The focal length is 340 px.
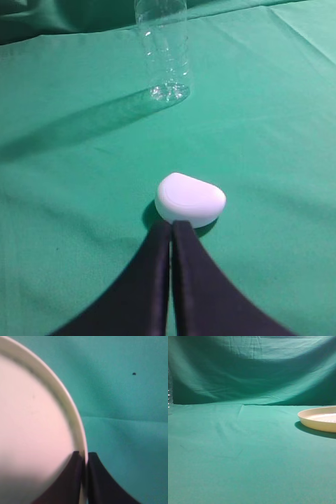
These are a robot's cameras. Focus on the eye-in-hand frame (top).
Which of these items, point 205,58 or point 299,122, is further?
point 205,58

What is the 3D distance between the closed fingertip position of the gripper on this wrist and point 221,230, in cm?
16.5

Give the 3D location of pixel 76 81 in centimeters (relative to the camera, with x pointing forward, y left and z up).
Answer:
(48.3, 12.9, 12.2)

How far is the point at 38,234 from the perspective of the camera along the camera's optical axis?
11.80 inches

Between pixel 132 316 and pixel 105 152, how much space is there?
12.16 inches

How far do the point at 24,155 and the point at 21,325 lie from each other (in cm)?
19.0

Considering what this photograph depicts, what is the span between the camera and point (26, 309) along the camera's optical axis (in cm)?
25.5

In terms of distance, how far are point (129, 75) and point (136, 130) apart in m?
0.128

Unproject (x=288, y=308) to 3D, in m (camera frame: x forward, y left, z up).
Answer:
(0.233, -0.080, -0.093)

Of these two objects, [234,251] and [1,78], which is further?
[1,78]

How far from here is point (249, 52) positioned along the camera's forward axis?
0.479 meters

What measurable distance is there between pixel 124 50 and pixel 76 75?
89 millimetres

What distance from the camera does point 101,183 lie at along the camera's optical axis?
0.334m

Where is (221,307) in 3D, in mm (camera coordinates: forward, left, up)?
(69, -10, -28)

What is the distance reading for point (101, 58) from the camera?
52.2 centimetres

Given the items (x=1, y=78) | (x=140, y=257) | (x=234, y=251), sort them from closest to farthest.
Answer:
(x=140, y=257)
(x=234, y=251)
(x=1, y=78)

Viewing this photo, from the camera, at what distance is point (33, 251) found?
28.9 centimetres

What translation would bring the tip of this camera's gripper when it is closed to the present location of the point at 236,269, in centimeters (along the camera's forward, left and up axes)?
(13.5, -4.8, -4.6)

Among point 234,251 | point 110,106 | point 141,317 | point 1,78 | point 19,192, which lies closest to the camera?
point 141,317

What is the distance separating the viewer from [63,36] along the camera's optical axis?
600 millimetres

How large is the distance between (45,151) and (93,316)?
340mm

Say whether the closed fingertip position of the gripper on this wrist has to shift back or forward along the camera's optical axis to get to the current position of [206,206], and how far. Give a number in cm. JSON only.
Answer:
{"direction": "forward", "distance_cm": 14.6}

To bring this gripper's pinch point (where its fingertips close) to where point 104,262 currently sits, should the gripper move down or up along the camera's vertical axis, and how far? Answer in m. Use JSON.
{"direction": "down", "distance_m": 0.046}

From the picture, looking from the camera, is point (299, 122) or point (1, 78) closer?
point (299, 122)

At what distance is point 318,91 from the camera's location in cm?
39.4

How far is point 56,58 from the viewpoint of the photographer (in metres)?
0.543

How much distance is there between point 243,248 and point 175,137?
0.149 m
